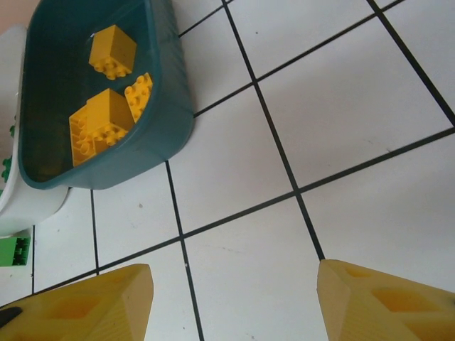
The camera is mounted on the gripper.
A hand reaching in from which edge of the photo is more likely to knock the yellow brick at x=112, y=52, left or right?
left

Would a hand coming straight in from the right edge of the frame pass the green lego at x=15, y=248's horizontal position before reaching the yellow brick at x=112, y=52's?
no

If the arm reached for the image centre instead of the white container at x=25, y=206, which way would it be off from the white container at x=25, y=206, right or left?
right

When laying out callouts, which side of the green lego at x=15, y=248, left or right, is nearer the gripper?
right

